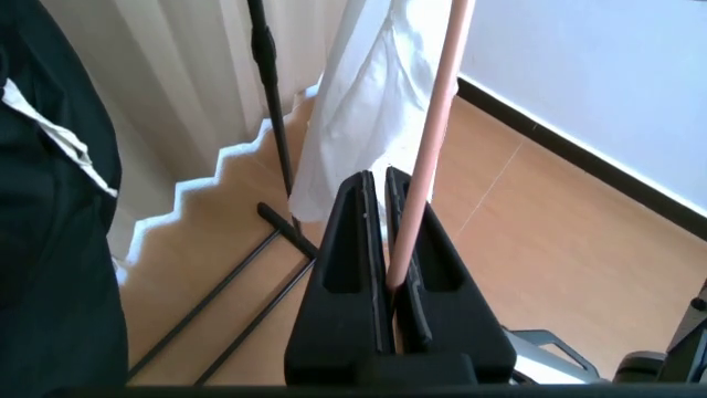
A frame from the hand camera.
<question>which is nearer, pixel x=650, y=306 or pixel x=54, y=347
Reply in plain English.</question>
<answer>Of the two, pixel x=650, y=306 and pixel x=54, y=347, the one nearest the camera is pixel x=54, y=347.</answer>
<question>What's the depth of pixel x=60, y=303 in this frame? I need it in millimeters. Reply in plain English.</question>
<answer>Relative to the camera, pixel x=60, y=303 sits at a depth of 353 mm.</answer>
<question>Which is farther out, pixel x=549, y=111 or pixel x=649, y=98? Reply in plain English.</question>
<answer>Between pixel x=549, y=111 and pixel x=649, y=98, the object deeper in the scene is pixel x=549, y=111.</answer>
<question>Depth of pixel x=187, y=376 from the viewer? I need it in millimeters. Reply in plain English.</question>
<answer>In this image, the depth of pixel x=187, y=376 is roughly 1025 mm.</answer>
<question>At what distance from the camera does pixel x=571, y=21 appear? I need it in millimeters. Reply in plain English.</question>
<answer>The camera is separated from pixel x=571, y=21 by 1108 mm.</answer>
